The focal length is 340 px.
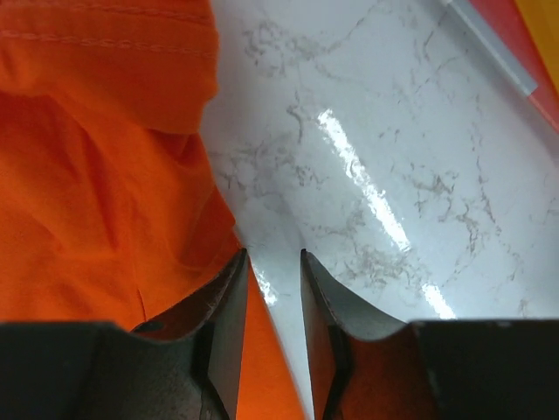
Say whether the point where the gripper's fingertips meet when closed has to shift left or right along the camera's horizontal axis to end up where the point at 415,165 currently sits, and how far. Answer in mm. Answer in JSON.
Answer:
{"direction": "right", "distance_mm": 58}

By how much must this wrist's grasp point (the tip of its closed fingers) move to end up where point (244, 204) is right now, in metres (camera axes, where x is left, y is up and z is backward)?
(0.012, 0.023, 0.006)

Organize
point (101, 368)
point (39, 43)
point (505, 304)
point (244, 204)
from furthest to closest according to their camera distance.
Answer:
point (505, 304) > point (244, 204) > point (39, 43) > point (101, 368)

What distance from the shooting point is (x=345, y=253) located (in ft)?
0.507

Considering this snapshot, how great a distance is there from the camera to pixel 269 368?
17.3cm

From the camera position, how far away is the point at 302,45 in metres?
0.120

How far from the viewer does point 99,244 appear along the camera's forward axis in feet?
0.455

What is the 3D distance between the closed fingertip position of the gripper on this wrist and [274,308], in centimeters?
3.1

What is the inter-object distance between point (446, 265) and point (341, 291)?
88 millimetres

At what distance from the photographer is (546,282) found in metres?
0.167

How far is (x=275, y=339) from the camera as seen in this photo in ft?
0.555

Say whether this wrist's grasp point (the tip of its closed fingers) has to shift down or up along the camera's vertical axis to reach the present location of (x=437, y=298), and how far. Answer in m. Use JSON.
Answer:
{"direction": "down", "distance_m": 0.023}

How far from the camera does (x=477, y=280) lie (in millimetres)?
164

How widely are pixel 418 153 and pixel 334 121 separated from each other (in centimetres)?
3.8

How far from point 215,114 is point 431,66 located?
0.082m

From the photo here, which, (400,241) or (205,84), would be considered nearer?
(205,84)

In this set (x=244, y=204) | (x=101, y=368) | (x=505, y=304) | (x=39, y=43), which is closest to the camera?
(x=101, y=368)

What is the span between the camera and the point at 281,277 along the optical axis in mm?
158

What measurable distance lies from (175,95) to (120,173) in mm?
37

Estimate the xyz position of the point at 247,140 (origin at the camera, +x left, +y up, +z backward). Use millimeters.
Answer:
(12, 27, -132)

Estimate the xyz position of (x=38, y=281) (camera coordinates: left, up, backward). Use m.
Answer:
(0.103, -0.030, -0.145)

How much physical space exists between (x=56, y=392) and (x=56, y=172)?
4.80 inches

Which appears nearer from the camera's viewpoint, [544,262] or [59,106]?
[59,106]

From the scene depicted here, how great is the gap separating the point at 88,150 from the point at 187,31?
58 millimetres

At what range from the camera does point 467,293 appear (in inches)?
6.58

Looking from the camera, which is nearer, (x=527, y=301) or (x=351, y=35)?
(x=351, y=35)

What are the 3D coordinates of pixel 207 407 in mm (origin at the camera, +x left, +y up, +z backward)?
(14, -39, -68)
